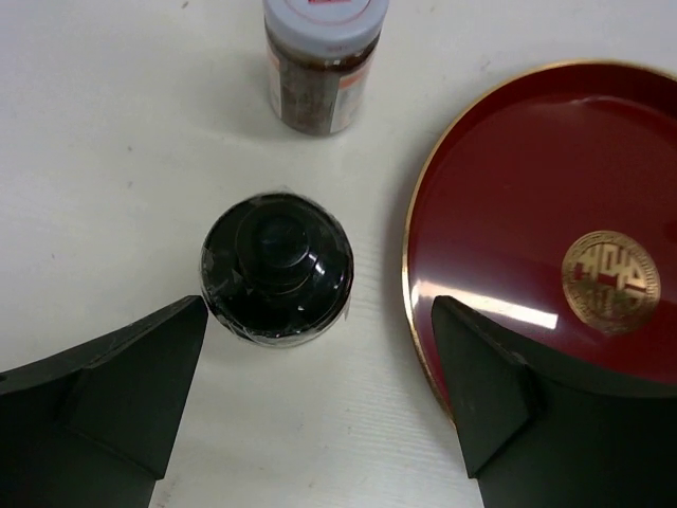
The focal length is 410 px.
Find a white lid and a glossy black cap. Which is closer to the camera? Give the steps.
White lid: at (325, 29), depth ≈ 19.0 cm
Glossy black cap: at (276, 267), depth ≈ 11.9 cm
Depths: 11.9 < 19.0
Closer to the camera: glossy black cap
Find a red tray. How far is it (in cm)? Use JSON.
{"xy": [542, 221], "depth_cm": 28.2}
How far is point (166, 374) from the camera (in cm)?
11.6
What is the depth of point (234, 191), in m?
0.269
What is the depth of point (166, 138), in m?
0.271
